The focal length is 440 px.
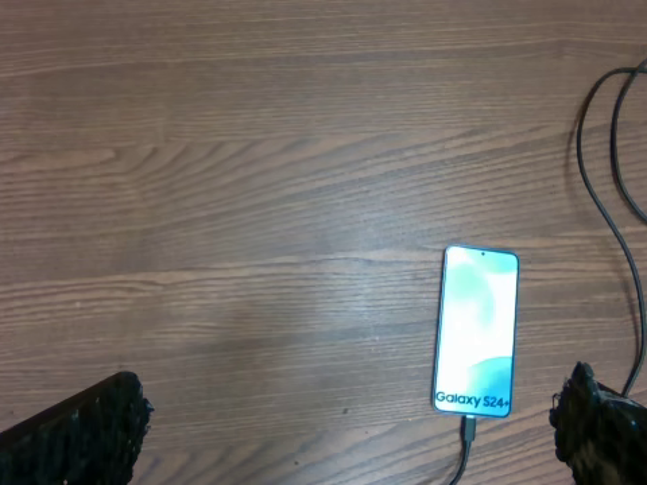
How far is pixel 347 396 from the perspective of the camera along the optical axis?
403mm

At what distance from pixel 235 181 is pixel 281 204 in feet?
0.164

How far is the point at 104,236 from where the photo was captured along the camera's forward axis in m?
0.423

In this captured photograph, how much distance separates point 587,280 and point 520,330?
0.090 metres

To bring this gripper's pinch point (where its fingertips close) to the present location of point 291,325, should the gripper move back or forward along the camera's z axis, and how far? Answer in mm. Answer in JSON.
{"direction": "forward", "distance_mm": 318}

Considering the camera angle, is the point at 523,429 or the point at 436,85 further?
the point at 436,85

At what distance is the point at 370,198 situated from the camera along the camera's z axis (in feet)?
1.431

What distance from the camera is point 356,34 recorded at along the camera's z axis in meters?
0.468

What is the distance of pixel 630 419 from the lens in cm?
7.1

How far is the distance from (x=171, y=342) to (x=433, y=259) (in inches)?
10.12

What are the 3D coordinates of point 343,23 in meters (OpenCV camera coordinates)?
(0.022, -0.235, 0.469)

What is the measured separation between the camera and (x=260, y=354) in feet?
1.338

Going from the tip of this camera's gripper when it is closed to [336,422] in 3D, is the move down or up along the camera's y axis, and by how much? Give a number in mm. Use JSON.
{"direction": "down", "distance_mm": 131}

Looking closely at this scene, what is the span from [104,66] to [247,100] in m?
0.145

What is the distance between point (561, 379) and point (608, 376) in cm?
5.1

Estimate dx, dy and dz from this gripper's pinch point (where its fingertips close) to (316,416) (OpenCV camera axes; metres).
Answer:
(-0.013, 0.125, 0.305)

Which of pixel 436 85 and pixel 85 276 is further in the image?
pixel 436 85

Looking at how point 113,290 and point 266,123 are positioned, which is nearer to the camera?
point 113,290

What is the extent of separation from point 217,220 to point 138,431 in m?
0.342

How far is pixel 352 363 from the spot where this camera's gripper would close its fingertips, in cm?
32.4

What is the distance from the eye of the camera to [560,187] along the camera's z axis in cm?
44.4

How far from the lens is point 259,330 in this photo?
41.1 cm

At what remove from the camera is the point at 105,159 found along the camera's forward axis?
1.430 feet

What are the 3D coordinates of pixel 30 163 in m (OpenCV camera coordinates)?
(-0.275, -0.074, 0.434)

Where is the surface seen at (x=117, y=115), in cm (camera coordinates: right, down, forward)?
(-20.0, -12.5, 44.4)
